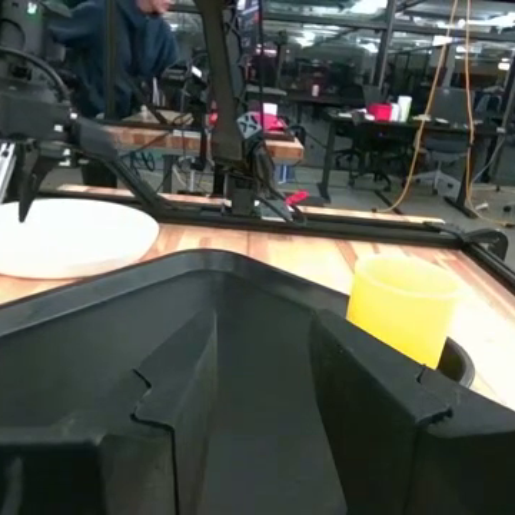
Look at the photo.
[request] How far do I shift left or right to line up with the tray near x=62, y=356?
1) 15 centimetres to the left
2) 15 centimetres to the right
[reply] 1
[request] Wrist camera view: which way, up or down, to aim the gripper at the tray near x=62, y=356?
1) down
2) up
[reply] 1
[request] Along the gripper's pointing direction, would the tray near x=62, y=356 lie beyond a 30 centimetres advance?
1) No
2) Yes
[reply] 1
